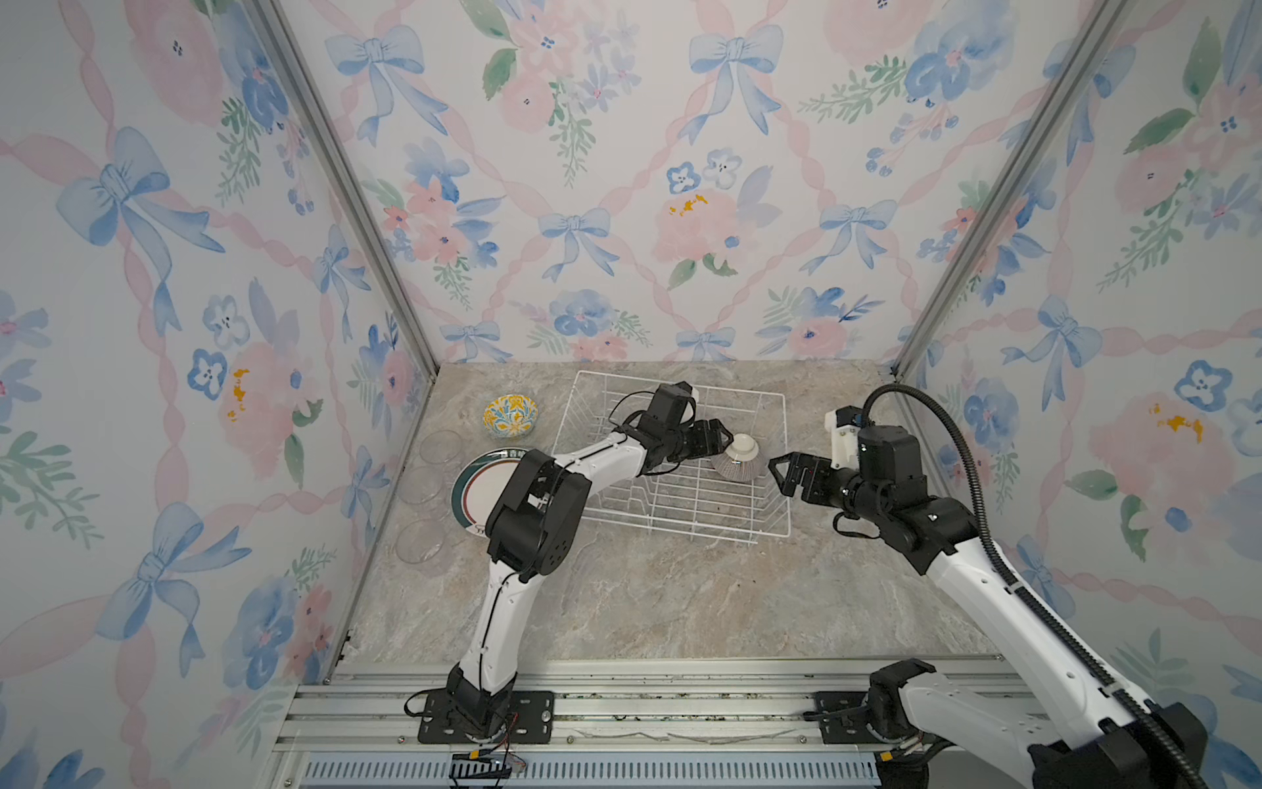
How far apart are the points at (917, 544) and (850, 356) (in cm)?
79.1
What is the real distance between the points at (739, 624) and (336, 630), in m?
0.72
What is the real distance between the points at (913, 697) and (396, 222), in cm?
116.0
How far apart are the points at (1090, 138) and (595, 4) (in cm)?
77.2
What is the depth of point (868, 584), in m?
0.89
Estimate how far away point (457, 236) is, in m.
1.00
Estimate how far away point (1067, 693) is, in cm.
41.4
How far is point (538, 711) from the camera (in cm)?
75.9
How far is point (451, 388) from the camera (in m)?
1.20
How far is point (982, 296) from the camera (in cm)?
98.0
